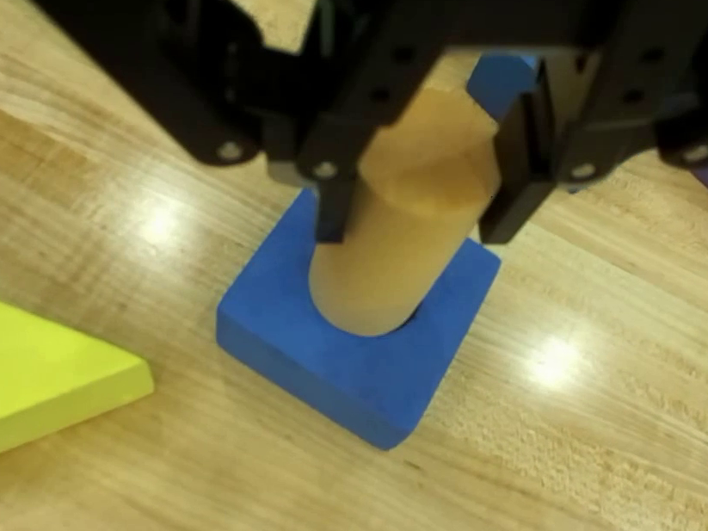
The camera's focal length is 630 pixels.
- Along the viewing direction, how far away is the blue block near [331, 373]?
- approximately 20.4 cm
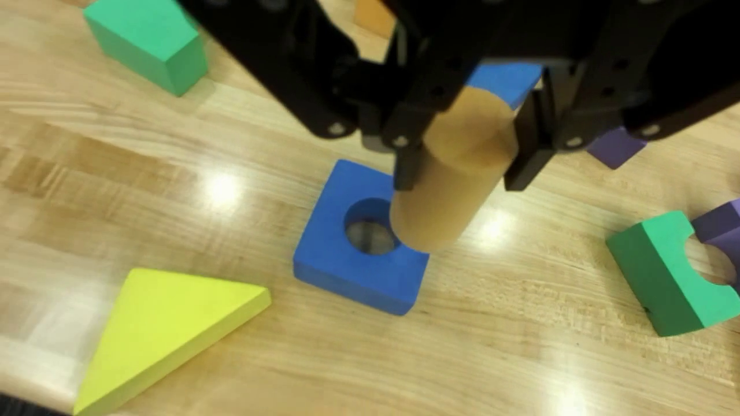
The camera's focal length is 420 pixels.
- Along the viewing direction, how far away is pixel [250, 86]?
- approximately 33.7 cm
